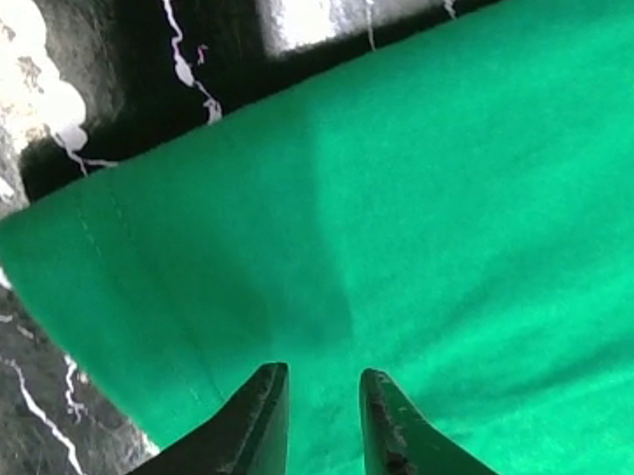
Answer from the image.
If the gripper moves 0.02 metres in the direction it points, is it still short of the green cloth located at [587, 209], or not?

yes

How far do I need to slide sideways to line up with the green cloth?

right: 0.059 metres

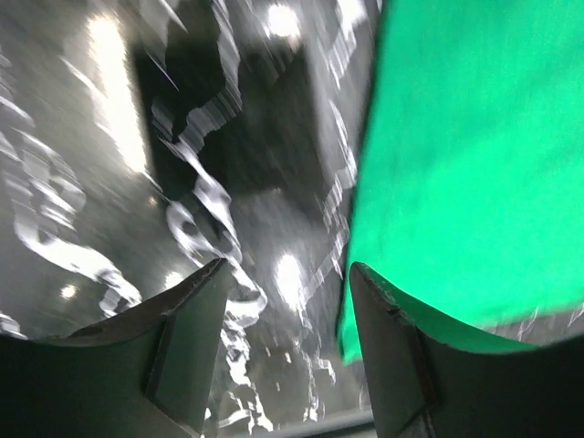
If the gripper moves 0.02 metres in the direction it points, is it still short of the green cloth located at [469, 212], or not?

yes

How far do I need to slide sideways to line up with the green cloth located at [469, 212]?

right: 0.089 metres

